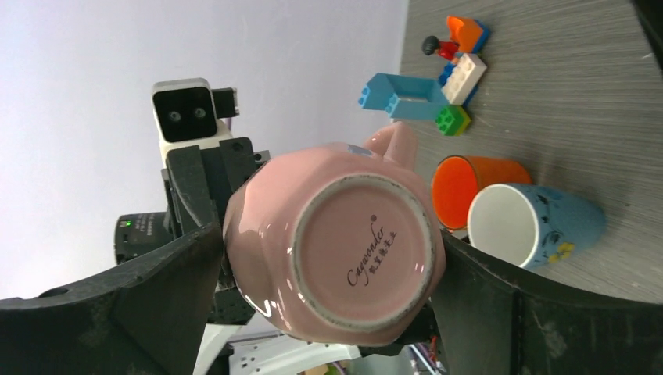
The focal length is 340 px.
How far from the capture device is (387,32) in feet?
2.385

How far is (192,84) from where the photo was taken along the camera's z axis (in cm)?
24.7

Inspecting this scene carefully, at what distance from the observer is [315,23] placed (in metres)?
0.675

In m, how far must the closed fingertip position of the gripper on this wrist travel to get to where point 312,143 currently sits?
0.612

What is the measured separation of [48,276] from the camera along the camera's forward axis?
65.5 cm

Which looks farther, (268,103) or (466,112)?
(268,103)

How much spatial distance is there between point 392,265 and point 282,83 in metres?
0.646

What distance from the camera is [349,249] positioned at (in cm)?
9.8

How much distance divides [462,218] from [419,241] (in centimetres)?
31.9

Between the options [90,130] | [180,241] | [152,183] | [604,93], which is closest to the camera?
[180,241]

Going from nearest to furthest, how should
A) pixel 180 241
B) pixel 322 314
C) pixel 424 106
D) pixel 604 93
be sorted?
1. pixel 322 314
2. pixel 180 241
3. pixel 604 93
4. pixel 424 106

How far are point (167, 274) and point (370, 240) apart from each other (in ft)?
0.196

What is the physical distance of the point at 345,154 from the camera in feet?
0.353

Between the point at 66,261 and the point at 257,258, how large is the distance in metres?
0.750

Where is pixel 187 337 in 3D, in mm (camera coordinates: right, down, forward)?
(-47, 48, 112)

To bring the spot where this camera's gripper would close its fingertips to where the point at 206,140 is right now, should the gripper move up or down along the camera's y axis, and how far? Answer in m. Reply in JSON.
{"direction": "up", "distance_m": 0.059}

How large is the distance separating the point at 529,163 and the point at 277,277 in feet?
1.300

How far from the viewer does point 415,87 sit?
0.513 metres

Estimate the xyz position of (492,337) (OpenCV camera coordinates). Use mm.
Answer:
(42, 37, 85)

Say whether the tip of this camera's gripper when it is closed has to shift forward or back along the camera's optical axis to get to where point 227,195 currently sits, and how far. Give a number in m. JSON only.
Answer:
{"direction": "forward", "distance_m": 0.064}

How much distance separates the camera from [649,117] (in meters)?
0.286

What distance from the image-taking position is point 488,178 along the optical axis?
0.366 m

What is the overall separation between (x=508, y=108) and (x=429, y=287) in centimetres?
39.8

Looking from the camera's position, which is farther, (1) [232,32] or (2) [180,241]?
(1) [232,32]

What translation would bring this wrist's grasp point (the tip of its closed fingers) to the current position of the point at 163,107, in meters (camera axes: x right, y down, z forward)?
(-0.115, -0.079, 0.093)

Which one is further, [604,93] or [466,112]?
[466,112]

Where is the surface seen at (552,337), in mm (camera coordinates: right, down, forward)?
(43, 28, 63)
